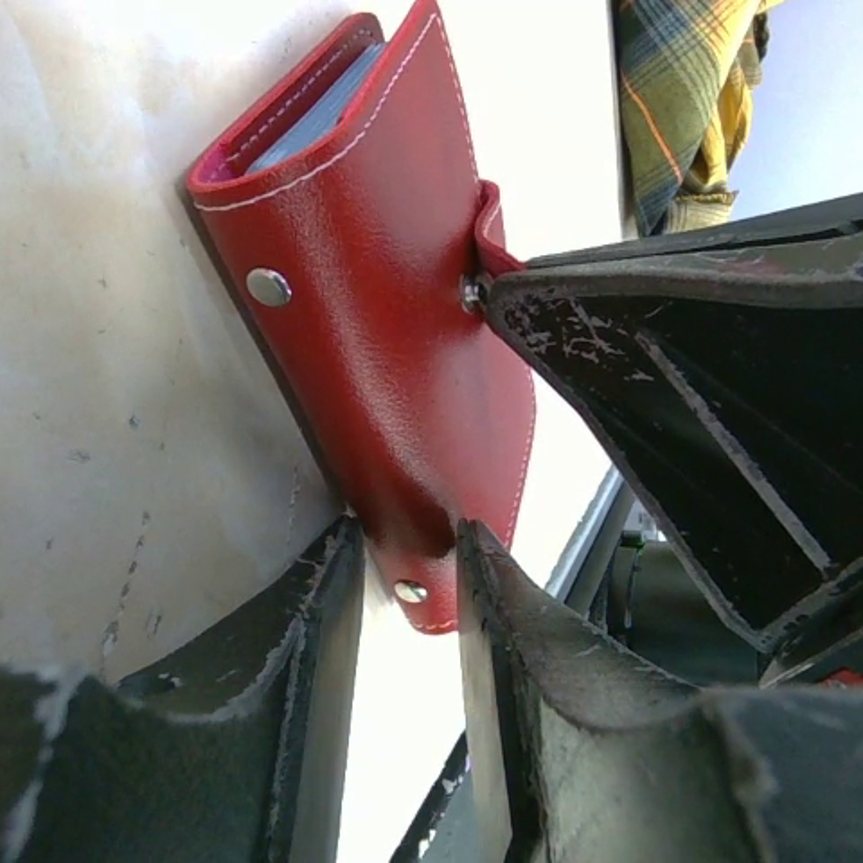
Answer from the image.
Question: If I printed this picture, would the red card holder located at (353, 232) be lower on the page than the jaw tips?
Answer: No.

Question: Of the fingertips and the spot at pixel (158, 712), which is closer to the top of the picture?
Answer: The fingertips.

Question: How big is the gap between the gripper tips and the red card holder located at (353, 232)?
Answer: ~6.0cm.

